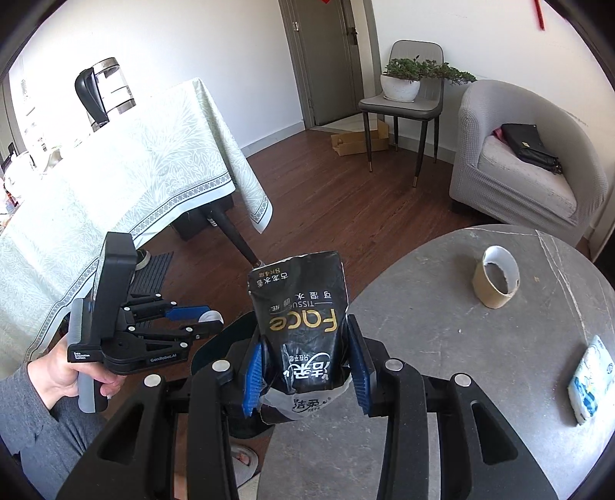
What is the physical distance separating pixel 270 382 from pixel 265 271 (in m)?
0.053

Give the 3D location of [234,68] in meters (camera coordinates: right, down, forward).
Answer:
(-0.562, -1.478, 1.316)

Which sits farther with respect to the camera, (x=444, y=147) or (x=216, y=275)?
(x=444, y=147)

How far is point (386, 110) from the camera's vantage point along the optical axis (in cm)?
96.3

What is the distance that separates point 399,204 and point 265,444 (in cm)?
112.1

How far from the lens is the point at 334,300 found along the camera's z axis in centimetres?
10.5

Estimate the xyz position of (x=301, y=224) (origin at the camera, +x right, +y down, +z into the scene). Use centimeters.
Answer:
(-2.7, -16.3, 109.1)

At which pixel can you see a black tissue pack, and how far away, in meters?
(304,323), 0.099 meters

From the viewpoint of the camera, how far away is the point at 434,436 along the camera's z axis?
105mm

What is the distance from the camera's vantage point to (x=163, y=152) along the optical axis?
1.280 ft

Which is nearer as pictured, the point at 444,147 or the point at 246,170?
the point at 246,170

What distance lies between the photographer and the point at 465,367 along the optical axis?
5.15 inches

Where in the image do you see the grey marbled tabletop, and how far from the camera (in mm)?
[481, 365], 127 mm

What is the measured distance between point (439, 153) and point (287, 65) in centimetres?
149.1

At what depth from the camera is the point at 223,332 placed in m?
0.454

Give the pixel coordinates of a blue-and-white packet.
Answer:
[589, 378]

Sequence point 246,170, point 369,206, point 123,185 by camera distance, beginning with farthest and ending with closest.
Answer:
point 369,206, point 246,170, point 123,185

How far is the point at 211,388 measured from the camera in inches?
2.46

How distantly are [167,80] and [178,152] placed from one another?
1347 millimetres

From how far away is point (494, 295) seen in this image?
145mm

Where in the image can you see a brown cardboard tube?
(495, 282)
